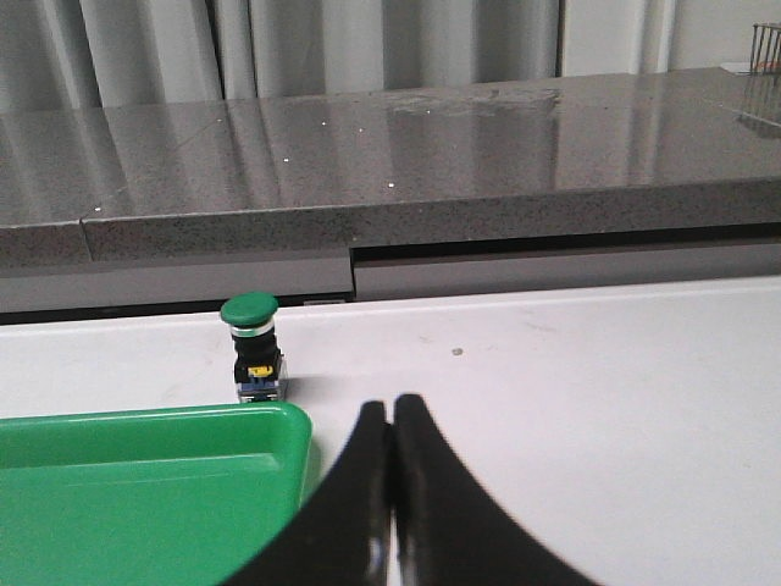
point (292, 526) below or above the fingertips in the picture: below
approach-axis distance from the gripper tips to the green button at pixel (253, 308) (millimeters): 269
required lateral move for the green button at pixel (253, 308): left
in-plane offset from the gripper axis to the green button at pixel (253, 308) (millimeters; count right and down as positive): [-94, 88]
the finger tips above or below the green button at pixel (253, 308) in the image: below
